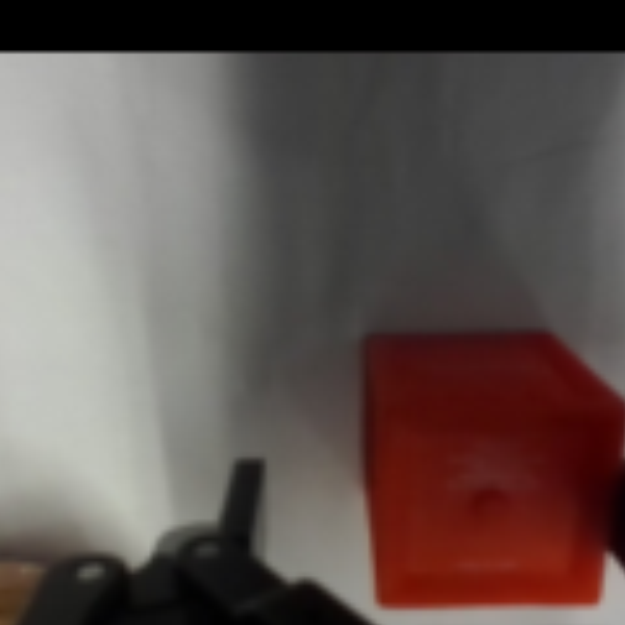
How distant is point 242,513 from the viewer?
12.0 cm

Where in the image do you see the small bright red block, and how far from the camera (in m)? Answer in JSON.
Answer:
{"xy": [486, 471], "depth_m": 0.140}

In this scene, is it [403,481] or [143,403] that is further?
[143,403]

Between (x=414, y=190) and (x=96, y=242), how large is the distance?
0.298ft

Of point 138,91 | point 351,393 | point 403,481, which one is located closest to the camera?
point 403,481

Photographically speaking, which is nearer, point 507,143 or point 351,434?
point 507,143

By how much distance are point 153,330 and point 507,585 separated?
12.2cm

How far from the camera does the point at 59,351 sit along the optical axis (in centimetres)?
19.4

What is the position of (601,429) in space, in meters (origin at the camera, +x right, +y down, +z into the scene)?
(0.062, 0.025, 0.132)

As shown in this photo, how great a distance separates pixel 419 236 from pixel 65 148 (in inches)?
3.93

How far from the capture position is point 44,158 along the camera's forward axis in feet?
0.589

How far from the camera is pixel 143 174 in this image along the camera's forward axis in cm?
18.0

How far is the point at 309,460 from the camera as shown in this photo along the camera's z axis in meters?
0.201

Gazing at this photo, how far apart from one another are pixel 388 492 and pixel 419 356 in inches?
1.70

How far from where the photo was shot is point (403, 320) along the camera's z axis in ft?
0.615

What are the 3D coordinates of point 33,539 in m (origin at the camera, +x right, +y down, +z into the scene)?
(-0.097, 0.079, 0.212)

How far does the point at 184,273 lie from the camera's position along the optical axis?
0.186m

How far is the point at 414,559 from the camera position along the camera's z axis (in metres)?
0.148
